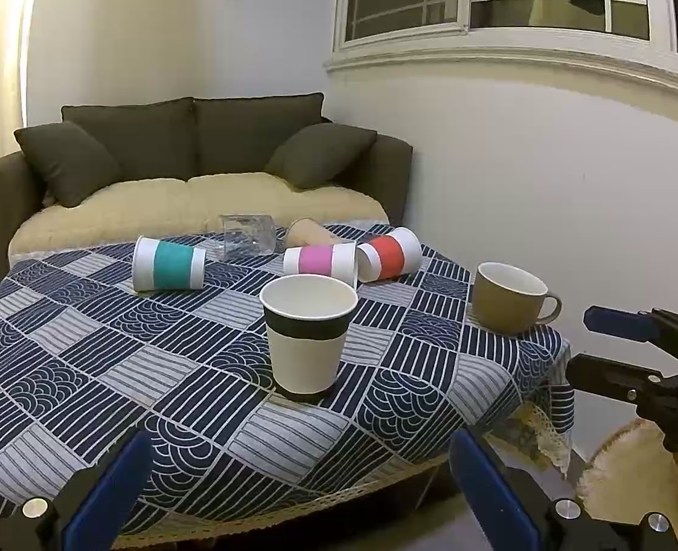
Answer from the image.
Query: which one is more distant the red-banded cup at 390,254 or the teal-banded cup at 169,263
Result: the red-banded cup
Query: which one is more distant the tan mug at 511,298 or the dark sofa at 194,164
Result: the dark sofa
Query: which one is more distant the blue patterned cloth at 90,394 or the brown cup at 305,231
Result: the brown cup
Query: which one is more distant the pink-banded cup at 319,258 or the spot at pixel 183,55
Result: the spot at pixel 183,55
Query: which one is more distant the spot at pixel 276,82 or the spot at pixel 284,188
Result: the spot at pixel 276,82
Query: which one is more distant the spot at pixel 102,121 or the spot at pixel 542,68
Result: the spot at pixel 102,121
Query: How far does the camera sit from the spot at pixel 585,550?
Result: 4.9 centimetres
